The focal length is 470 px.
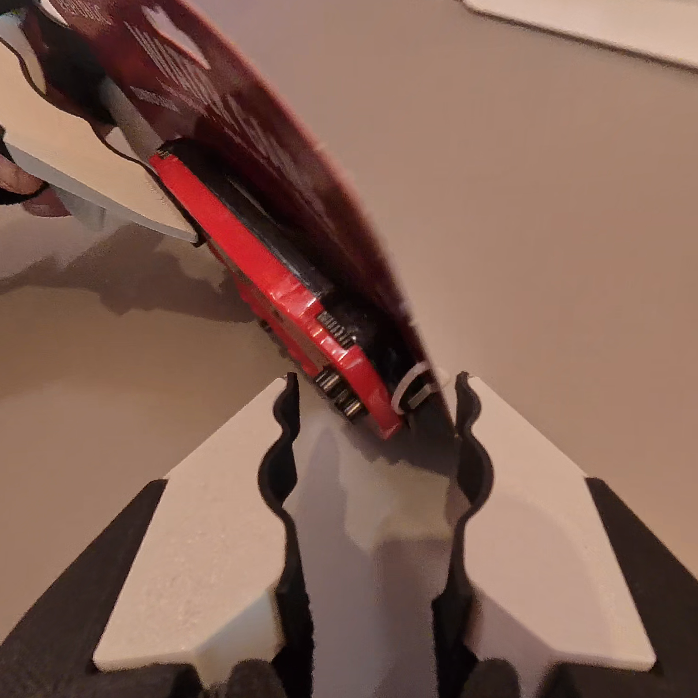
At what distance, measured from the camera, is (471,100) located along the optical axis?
29.3cm

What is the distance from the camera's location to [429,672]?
0.15m

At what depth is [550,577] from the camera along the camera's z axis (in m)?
0.07

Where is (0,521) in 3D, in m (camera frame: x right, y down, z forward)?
(-0.178, 0.091, 0.239)

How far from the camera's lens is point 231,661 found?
6.0 cm

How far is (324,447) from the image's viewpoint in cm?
20.7

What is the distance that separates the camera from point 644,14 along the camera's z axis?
11.00 inches

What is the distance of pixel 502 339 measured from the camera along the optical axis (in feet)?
0.68

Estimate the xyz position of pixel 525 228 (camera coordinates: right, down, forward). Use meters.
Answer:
(0.087, -0.056, 0.235)

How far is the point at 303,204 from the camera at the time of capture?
0.14 metres

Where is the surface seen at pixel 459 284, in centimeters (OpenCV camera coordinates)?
(5.5, -2.8, 23.0)

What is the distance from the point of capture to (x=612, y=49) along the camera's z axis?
10.98 inches

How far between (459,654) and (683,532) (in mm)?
90
